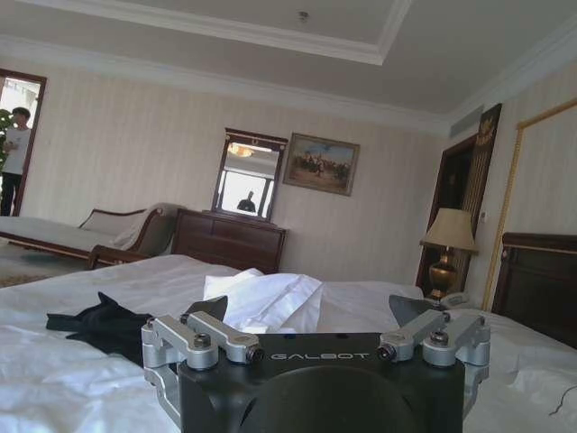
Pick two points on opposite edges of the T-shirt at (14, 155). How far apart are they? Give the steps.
True size ~ 52.8 cm
Edge pixels: (13, 173), (18, 129)
Apparent size = sqrt((18 - 13)**2 + (173 - 129)**2) = 44 px
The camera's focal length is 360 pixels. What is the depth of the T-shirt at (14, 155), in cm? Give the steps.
Depth = focal length * true size / apparent size = 360 * 52.8 / 44 = 432.0 cm
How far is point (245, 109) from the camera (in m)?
4.086
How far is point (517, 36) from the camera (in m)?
2.344
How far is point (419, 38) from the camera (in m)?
2.584
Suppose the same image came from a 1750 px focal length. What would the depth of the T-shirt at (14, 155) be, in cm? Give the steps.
Depth = focal length * true size / apparent size = 1750 * 52.8 / 44 = 2100.0 cm
